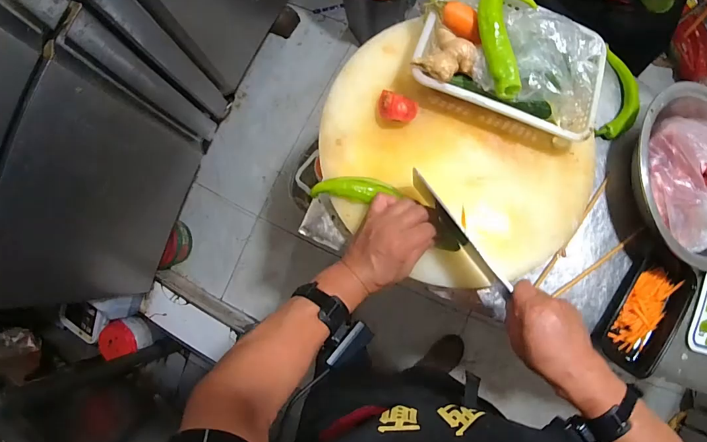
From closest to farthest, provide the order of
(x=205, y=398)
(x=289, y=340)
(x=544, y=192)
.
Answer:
1. (x=205, y=398)
2. (x=289, y=340)
3. (x=544, y=192)

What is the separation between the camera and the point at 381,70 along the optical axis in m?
0.562

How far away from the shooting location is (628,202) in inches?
22.32

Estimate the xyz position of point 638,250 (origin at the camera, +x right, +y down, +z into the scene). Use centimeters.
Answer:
(44.7, 5.4, 52.7)

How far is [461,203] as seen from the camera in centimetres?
54.7

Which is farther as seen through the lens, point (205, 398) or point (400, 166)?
point (400, 166)

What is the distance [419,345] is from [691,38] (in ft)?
5.911

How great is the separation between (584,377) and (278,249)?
1174 millimetres

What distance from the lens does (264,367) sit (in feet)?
1.213

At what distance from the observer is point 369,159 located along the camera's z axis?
1.830 ft

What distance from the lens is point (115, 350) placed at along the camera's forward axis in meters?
1.074

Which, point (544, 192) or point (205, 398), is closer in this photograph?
point (205, 398)

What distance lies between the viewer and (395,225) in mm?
479

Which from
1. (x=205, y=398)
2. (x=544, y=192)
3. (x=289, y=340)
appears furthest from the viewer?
(x=544, y=192)

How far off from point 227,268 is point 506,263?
112.5 cm

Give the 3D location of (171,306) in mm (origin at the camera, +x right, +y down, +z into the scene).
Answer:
(-611, 286, 1236)

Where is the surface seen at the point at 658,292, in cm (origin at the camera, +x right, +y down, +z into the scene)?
(49.3, 12.8, 52.0)

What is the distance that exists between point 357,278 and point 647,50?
2.954 ft

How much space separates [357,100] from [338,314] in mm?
298

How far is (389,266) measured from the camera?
0.475 m

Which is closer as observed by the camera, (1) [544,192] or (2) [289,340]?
(2) [289,340]

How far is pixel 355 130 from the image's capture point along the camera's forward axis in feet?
1.836

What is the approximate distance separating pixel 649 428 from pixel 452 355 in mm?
991
